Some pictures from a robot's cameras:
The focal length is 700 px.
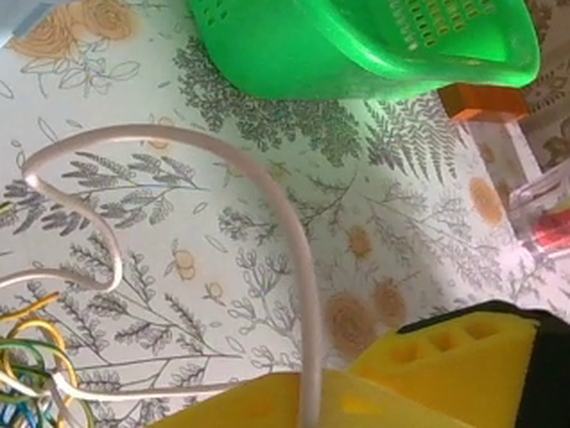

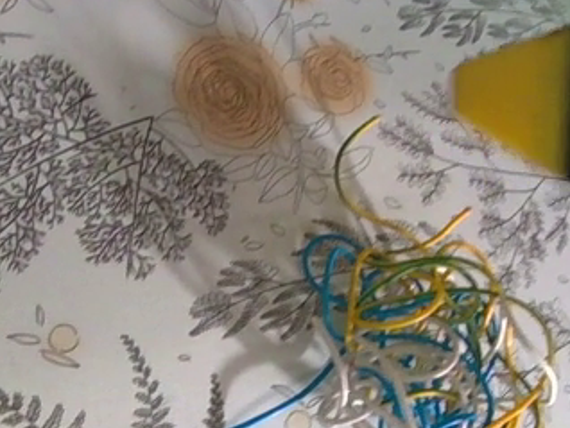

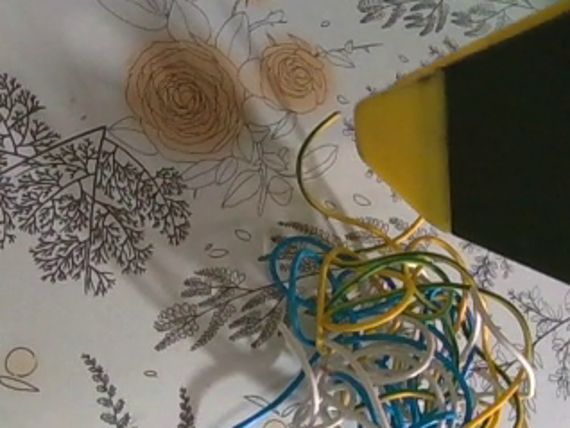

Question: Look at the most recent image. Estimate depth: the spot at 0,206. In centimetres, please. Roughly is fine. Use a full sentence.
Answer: Relative to the camera, the spot at 0,206 sits at a depth of 18 centimetres.

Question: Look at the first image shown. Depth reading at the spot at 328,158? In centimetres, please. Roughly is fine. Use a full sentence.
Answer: Along the camera's viewing axis, the spot at 328,158 is 42 centimetres out.

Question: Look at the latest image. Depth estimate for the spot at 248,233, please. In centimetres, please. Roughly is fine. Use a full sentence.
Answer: The z-distance from the camera to the spot at 248,233 is 22 centimetres.

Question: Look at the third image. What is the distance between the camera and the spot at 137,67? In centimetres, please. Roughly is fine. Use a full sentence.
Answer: Seen from the camera, the spot at 137,67 lies at a depth of 21 centimetres.

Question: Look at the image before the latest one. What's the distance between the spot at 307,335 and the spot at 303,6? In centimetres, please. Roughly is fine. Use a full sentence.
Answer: The actual distance between the spot at 307,335 and the spot at 303,6 is close to 11 centimetres.

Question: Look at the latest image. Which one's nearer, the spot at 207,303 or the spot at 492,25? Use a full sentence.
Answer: Looking at the spot at 207,303 and the spot at 492,25, what sits nearer the lens is the spot at 207,303.

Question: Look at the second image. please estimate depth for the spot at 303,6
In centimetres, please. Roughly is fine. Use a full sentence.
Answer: Relative to the camera, the spot at 303,6 sits at a depth of 25 centimetres.

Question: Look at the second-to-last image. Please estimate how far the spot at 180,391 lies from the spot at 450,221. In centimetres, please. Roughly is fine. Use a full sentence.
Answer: The spot at 180,391 and the spot at 450,221 are 12 centimetres apart.

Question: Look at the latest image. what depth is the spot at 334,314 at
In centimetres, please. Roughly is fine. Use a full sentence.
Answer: The estimated depth of the spot at 334,314 from the camera is 21 centimetres.

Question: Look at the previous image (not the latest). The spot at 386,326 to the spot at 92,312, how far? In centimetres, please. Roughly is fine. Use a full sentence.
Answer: The spot at 386,326 and the spot at 92,312 sit about 8 centimetres from each other.

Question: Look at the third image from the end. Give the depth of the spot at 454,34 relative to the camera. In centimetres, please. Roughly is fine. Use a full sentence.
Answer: Measured from the camera, the spot at 454,34 is 49 centimetres away.

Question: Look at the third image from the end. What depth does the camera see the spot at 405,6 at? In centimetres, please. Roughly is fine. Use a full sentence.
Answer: From the look of it, the spot at 405,6 is 52 centimetres from the camera.

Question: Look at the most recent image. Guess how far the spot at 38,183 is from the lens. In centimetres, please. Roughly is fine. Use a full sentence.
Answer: From the lens, the spot at 38,183 is about 19 centimetres away.

